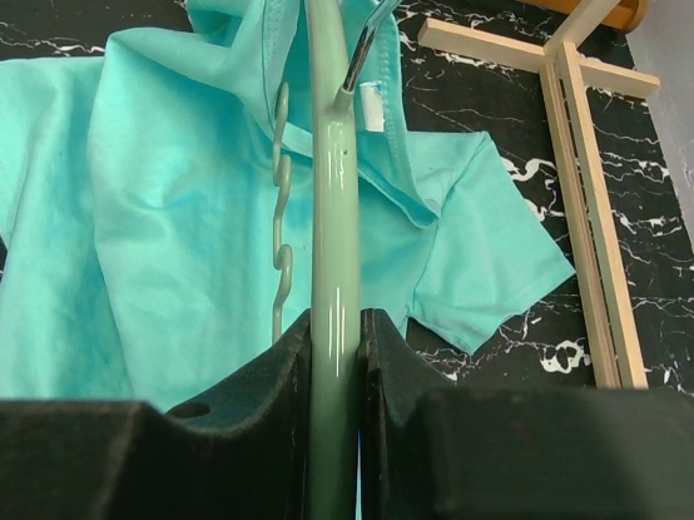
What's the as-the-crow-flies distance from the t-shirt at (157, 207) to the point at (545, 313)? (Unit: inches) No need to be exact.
12 in.
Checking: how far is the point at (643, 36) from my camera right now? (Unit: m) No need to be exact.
0.54 m.
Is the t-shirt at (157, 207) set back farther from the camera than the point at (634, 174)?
No.
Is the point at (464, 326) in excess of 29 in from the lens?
No.
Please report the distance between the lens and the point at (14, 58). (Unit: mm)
349 mm.
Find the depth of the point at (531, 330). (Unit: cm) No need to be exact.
38 cm.
